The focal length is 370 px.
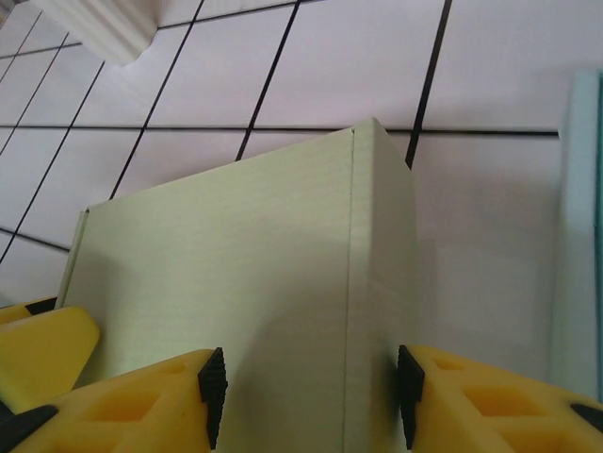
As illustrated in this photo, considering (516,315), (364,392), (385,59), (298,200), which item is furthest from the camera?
(385,59)

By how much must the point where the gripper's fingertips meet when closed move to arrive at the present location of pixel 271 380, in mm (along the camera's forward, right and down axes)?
(1, -10, 4)

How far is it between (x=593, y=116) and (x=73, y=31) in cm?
34.8

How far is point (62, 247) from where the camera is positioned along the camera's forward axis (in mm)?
264

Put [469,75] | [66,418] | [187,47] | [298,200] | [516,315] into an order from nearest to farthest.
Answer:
1. [66,418]
2. [298,200]
3. [516,315]
4. [469,75]
5. [187,47]

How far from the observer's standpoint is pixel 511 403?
0.223ft

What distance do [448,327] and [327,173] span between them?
0.260 feet

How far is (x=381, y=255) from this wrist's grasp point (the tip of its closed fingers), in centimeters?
3.4

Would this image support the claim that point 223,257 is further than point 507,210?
No

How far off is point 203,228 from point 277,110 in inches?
4.65

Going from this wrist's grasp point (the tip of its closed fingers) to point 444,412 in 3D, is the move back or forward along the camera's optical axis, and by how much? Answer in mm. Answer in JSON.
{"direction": "back", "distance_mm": 30}

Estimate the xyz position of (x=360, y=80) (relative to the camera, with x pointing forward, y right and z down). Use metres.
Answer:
(0.201, 0.032, -0.081)

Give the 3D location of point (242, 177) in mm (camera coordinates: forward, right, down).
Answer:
(124, -19, -17)

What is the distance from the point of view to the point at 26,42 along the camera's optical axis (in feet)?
1.457

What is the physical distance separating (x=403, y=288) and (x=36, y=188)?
0.328 m

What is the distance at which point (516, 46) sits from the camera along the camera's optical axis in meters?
0.169

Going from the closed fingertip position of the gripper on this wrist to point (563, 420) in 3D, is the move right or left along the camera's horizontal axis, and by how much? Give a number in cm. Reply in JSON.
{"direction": "right", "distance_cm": 3.9}

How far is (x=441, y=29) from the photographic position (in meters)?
0.190

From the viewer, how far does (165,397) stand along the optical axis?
2.61 inches

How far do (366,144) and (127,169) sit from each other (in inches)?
8.52

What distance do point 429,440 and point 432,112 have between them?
14.7 centimetres

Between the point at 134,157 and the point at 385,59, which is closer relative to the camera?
the point at 385,59

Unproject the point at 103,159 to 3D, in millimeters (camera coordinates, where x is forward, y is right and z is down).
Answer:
(283, -151, -55)

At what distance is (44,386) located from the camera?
0.368ft

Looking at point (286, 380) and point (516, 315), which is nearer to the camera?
point (286, 380)

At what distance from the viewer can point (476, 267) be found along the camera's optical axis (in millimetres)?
143

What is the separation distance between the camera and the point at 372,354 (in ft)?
0.278
